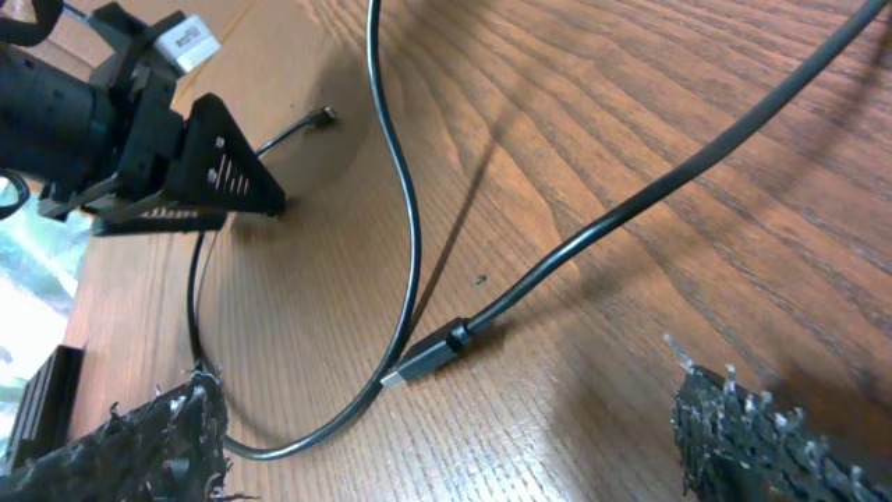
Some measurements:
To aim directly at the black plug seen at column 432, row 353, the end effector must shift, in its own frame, down.
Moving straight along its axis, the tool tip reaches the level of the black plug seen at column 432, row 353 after 2.2 in.
